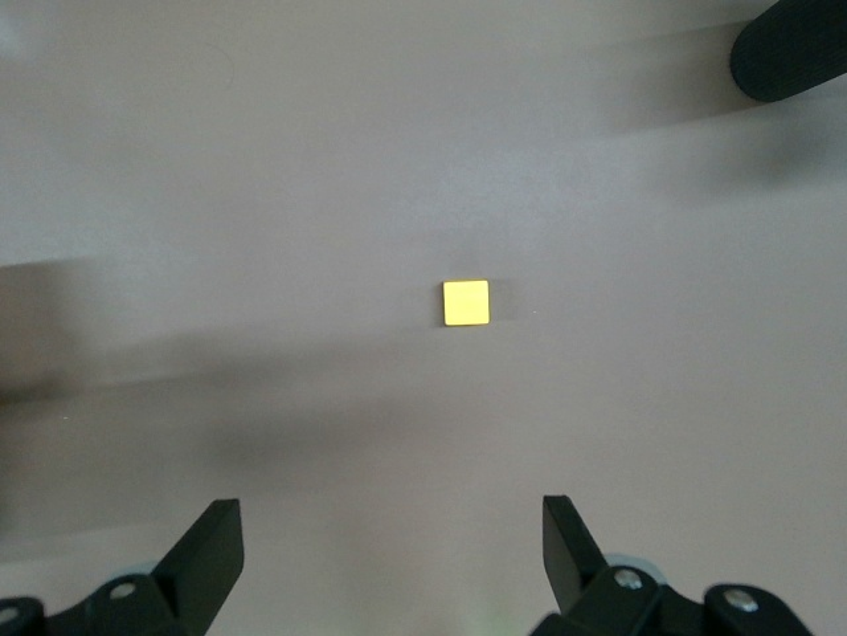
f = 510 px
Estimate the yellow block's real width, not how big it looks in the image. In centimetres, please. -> 5.0 cm
